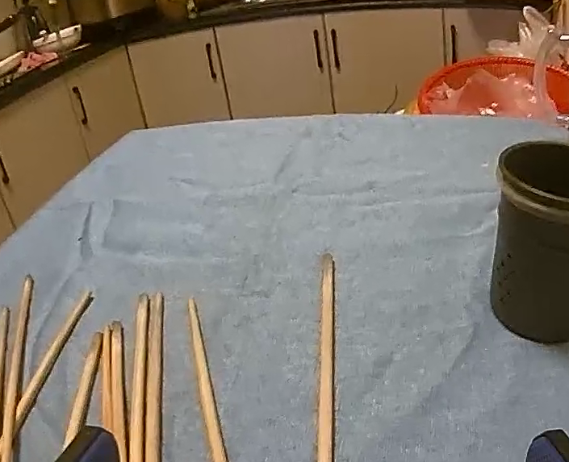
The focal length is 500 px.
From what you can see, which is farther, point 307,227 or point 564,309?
point 307,227

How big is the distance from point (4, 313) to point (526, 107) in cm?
78.1

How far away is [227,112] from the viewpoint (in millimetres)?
1708

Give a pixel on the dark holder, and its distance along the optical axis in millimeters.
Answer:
[562, 243], 227 millimeters

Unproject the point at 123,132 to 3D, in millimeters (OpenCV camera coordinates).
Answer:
(-571, -358, 1683)

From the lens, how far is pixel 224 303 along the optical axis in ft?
1.114

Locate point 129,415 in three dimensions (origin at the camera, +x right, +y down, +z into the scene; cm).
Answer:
(-9.1, 10.4, 26.3)

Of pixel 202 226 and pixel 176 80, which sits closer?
pixel 202 226

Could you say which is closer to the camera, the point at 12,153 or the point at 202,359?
the point at 202,359

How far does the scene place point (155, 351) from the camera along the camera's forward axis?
303 millimetres

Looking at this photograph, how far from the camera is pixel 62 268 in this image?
413 mm

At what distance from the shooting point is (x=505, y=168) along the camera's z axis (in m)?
0.250

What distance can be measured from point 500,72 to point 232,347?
0.855m

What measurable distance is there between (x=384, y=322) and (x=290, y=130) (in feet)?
1.184

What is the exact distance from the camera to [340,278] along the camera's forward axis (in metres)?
0.345

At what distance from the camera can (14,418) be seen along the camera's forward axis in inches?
10.41

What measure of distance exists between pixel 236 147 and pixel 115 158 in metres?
0.172

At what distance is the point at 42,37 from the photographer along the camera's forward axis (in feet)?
4.840
